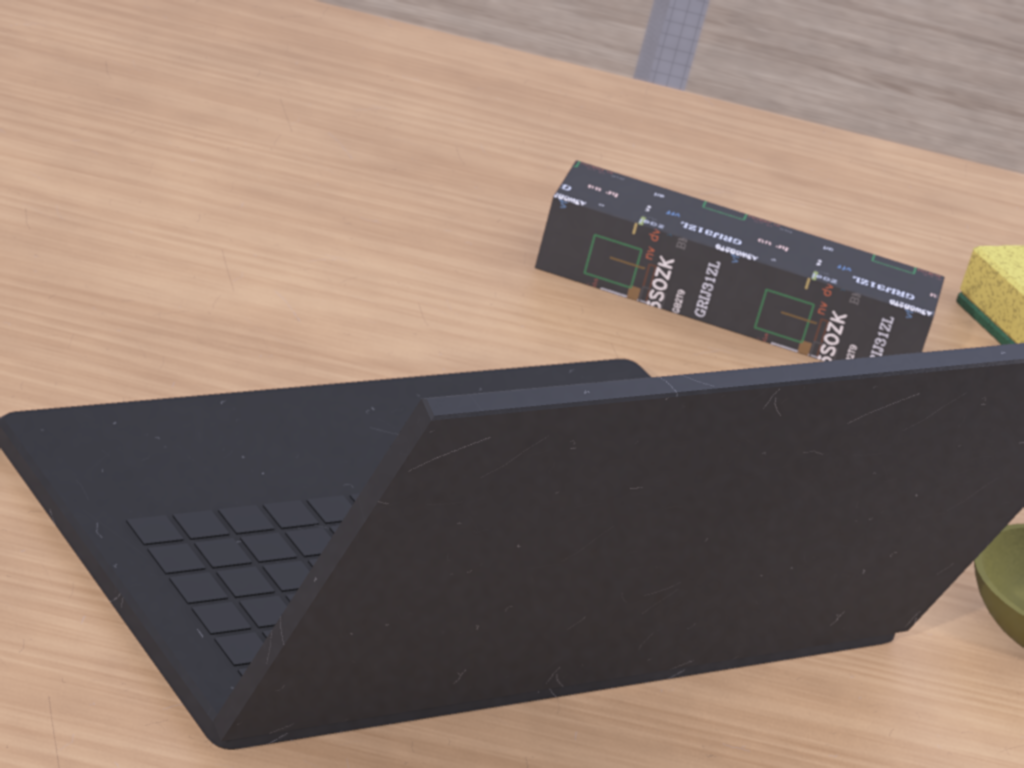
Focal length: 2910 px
**Question:** Give me the direct distance from the laptop at pixel (524, 526) to the box at pixel (734, 269). No need to be exact. Reply in plain English.
**Answer:** Around 432 mm.

**Question:** Find the distance between the laptop at pixel (524, 526) and the camera. No need to be exact. Reply in plain English.
**Answer:** 932 mm, roughly.

**Question:** Depth estimate for the box at pixel (734, 269), please. No need to be exact. Reply in plain English.
**Answer:** Maybe 1340 mm.

**Question:** The surface at (738, 590) is how far from the camera? No need to be exact. Reply in plain English.
**Answer:** 1043 mm.

**Question:** the depth at the surface at (368, 466)? No need to be exact. Reply in plain English.
**Answer:** Estimated at 1149 mm.

